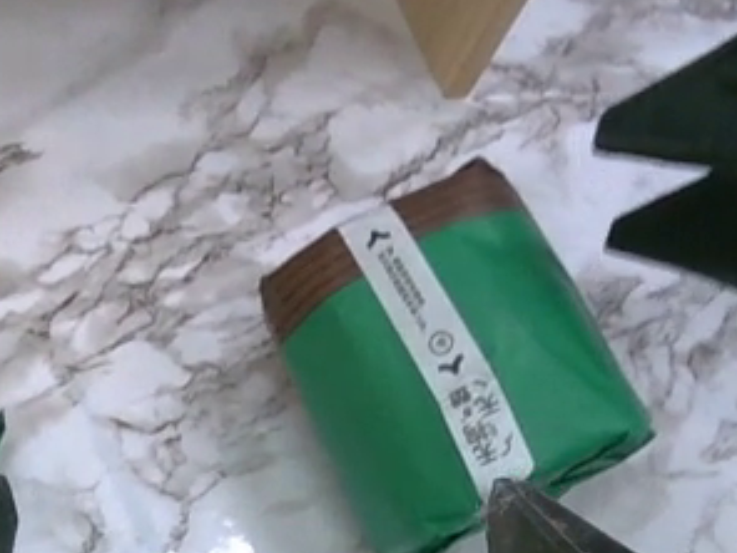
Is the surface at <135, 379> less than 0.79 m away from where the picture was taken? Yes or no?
Yes.
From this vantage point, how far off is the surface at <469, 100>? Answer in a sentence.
The surface at <469, 100> has a depth from the camera of 55.0 cm.
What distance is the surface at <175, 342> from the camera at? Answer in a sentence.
Relative to the camera, the surface at <175, 342> sits at a depth of 40.7 cm.
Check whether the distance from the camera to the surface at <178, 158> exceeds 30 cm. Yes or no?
Yes.
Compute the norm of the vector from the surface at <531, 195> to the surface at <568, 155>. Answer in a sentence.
The distance separating the surface at <531, 195> and the surface at <568, 155> is roughly 4.3 cm.
